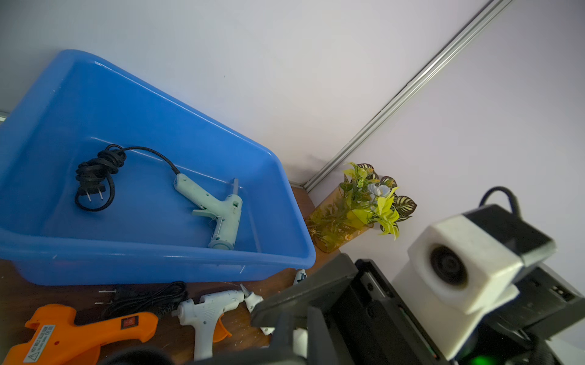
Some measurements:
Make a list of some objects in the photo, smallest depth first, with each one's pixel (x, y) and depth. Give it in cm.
white glue gun: [203, 316], 29.1 cm
blue plastic bin: [83, 103], 30.4 cm
light green glue gun: [226, 213], 40.5 cm
artificial green plant: [366, 199], 55.3 cm
yellow glass vase: [329, 230], 64.2 cm

